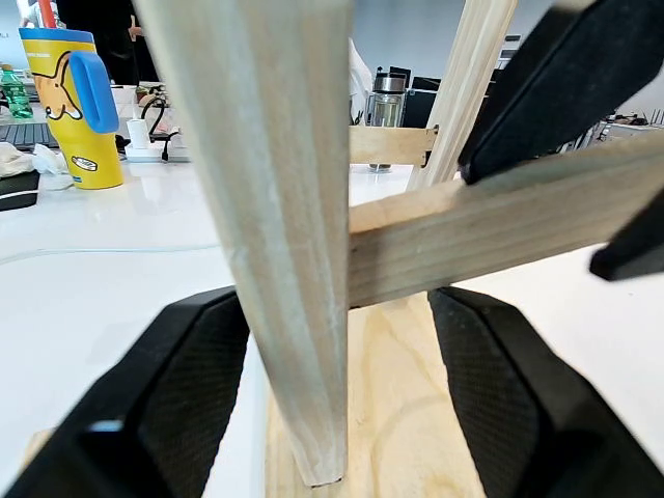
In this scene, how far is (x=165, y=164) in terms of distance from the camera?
2.081ft

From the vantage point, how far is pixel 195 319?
6.9 cm

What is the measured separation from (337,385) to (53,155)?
2.289ft

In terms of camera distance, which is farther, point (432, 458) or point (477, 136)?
point (432, 458)

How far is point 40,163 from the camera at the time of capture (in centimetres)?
52.5

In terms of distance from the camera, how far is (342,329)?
0.075 metres

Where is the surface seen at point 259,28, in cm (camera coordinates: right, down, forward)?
(-0.9, -2.8, 3.6)

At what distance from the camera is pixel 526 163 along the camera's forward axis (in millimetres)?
82

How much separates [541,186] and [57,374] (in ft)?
0.882

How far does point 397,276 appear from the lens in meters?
0.083

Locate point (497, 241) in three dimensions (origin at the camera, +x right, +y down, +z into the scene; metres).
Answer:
(0.043, -0.008, 0.086)

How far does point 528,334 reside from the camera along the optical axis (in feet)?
0.208

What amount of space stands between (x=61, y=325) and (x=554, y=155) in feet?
1.012

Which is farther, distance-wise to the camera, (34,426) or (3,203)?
(3,203)

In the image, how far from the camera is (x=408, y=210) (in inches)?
3.00

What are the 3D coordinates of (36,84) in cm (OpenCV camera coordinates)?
(-40.4, -25.1, 41.3)

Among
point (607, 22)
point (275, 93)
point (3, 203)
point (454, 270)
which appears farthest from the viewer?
point (3, 203)

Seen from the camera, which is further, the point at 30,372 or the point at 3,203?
the point at 3,203

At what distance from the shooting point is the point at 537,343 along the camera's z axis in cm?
6.1

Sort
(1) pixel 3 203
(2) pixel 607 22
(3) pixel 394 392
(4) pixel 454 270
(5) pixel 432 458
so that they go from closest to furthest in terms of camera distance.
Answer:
(2) pixel 607 22
(4) pixel 454 270
(5) pixel 432 458
(3) pixel 394 392
(1) pixel 3 203

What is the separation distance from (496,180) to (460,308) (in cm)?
3.5

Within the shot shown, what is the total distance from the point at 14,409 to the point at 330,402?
0.203m
